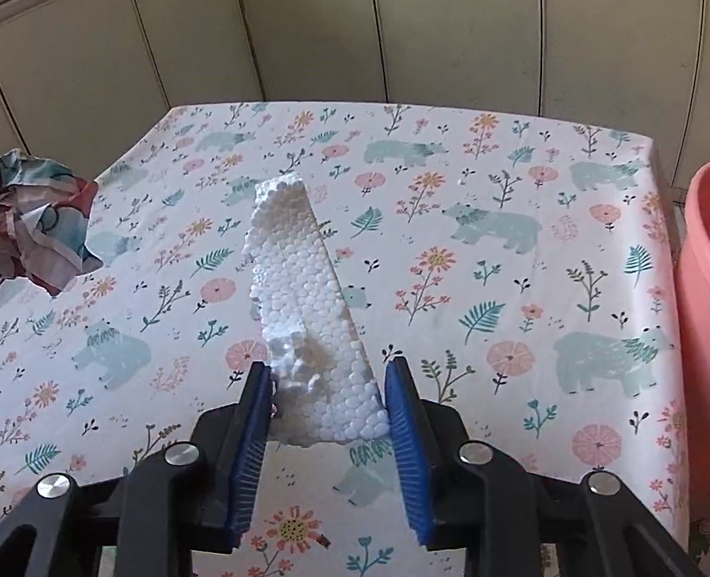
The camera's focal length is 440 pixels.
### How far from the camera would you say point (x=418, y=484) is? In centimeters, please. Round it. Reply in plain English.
The distance from the camera to point (x=418, y=484) is 8 centimeters.

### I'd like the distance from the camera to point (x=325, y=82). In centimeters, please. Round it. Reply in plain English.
Point (x=325, y=82) is at a depth of 109 centimeters.

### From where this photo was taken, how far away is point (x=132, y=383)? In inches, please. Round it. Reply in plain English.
The camera sees point (x=132, y=383) at a depth of 8 inches.

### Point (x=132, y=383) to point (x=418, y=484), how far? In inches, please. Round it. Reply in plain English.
A straight line from point (x=132, y=383) to point (x=418, y=484) would be 8 inches long.

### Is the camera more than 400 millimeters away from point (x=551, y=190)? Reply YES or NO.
NO

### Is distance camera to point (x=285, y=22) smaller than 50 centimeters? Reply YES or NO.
NO

